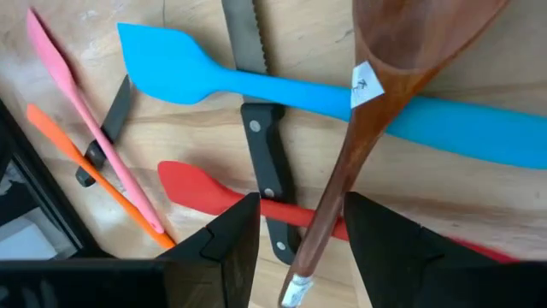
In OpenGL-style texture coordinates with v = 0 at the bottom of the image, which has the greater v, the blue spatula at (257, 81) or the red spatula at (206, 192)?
the blue spatula
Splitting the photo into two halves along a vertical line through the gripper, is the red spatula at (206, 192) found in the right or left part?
left
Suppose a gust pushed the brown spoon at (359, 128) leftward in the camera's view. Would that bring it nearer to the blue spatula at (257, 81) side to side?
yes
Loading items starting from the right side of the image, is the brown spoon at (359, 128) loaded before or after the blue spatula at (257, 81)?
before
